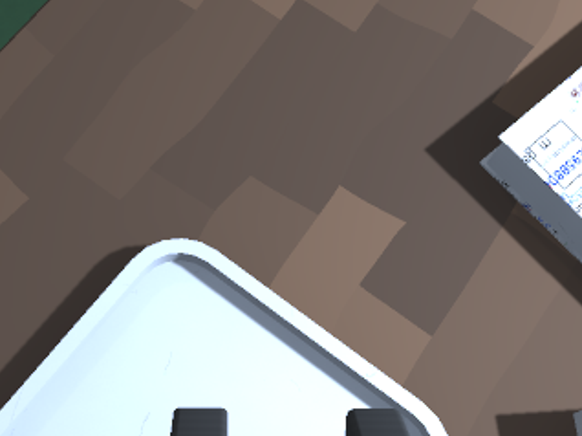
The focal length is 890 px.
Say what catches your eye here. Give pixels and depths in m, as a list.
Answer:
- tray (161, 363): 0.297 m

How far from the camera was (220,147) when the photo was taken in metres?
0.34

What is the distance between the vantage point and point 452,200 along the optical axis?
34.2 centimetres

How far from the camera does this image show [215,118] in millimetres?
342

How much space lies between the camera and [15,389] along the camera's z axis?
290mm

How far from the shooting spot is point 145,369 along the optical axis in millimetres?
296

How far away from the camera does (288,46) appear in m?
0.36

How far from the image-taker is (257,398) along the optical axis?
0.30 metres
